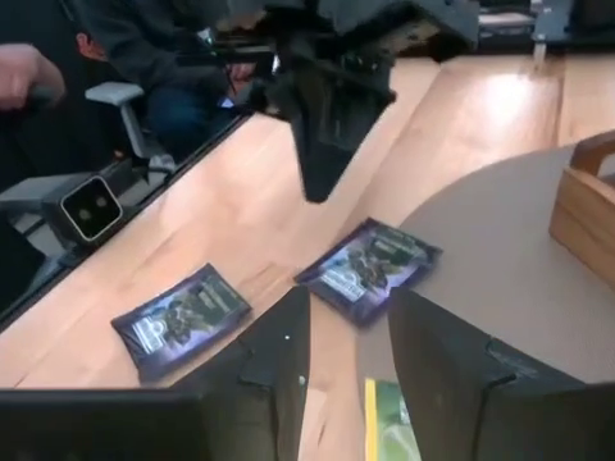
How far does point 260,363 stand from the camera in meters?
0.065

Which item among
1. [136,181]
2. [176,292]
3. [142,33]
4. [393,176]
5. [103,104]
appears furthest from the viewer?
[103,104]

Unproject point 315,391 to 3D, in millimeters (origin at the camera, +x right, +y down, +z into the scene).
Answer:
(4, 83, 214)

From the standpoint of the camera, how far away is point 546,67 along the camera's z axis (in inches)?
18.30

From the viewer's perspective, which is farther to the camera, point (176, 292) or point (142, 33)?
point (142, 33)

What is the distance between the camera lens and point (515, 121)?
1.267ft

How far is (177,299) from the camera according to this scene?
28.3cm

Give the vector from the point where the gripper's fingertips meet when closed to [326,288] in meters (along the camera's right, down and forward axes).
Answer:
(0.000, 0.018, 0.156)

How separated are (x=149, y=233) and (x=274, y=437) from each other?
0.328 meters

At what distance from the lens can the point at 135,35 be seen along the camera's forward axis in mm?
1244

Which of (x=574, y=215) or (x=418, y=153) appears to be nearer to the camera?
(x=574, y=215)

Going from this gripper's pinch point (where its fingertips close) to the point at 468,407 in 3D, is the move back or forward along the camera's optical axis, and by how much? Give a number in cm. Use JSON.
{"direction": "back", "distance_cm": 4.3}

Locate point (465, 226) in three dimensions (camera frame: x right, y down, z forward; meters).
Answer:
(0.109, -0.003, 0.285)

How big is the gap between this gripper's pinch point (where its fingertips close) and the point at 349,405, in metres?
0.117

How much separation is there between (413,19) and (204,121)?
112.2 centimetres

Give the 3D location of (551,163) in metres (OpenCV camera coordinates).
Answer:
(0.192, -0.053, 0.321)

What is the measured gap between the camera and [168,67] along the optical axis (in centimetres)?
125.0

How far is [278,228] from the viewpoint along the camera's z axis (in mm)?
329

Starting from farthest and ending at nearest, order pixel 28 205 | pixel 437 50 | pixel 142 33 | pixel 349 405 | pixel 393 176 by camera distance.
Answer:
pixel 142 33 → pixel 28 205 → pixel 393 176 → pixel 437 50 → pixel 349 405

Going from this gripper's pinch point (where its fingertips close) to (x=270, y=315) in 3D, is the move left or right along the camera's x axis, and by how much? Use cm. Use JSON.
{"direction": "left", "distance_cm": 2.0}

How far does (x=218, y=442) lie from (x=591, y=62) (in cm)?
56.8

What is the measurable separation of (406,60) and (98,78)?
4.201ft

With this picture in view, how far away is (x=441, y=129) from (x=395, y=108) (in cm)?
7.5

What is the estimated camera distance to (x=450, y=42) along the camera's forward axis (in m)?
0.216

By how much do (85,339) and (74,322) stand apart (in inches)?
0.92

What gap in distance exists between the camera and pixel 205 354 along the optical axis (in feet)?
0.810

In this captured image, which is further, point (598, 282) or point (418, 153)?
point (418, 153)
